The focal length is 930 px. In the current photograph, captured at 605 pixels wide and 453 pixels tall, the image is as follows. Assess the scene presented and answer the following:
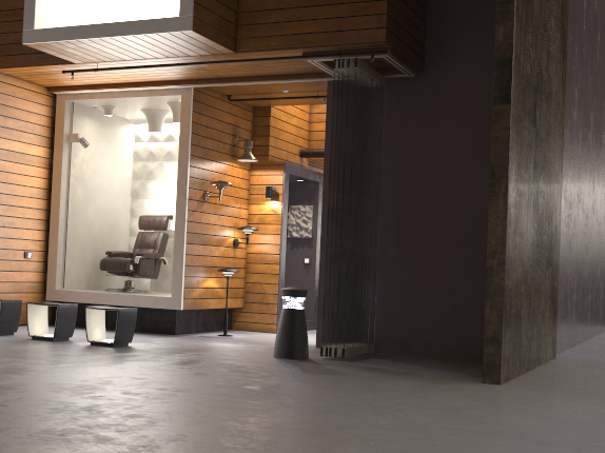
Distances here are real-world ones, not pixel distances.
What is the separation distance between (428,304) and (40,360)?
429 cm

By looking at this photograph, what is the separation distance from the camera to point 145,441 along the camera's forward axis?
176 inches

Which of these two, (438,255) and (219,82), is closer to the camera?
(438,255)

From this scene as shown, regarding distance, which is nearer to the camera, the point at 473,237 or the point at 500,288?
the point at 500,288

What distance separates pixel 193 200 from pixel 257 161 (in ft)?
4.40

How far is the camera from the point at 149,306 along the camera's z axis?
11.3 m

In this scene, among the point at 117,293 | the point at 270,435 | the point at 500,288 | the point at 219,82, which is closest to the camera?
the point at 270,435

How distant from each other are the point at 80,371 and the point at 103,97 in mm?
5367

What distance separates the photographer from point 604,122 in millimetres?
16164

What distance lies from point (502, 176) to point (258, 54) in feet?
9.95

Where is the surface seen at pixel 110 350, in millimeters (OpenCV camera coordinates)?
(-1872, 1206, 8970)

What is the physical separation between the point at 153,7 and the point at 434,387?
5904 millimetres

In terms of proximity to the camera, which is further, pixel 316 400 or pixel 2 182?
pixel 2 182

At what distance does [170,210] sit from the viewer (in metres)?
13.1

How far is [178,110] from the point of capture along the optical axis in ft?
38.6

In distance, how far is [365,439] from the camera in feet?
16.0

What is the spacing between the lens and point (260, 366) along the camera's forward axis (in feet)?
27.1

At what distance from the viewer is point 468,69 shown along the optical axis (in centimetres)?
1010

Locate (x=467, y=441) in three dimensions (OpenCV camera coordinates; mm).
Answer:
(871, 1143, 5005)

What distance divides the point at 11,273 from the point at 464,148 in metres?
5.60

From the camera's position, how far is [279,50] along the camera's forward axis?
942 centimetres

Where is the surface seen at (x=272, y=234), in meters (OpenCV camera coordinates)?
(-0.41, 0.11, 12.61)

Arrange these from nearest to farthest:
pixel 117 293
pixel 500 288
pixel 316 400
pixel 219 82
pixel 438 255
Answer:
1. pixel 316 400
2. pixel 500 288
3. pixel 438 255
4. pixel 219 82
5. pixel 117 293
